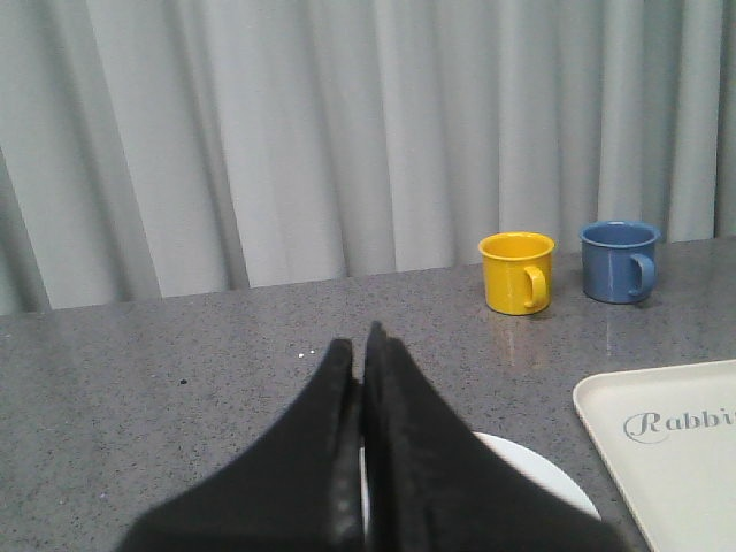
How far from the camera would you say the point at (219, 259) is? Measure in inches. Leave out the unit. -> 29.3
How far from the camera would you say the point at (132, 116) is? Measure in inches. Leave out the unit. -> 26.4
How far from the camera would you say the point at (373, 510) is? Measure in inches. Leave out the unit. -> 3.7
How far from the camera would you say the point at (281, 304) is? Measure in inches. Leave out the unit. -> 27.3
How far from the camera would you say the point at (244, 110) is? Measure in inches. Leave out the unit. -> 26.2
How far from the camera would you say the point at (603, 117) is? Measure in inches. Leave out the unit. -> 26.4
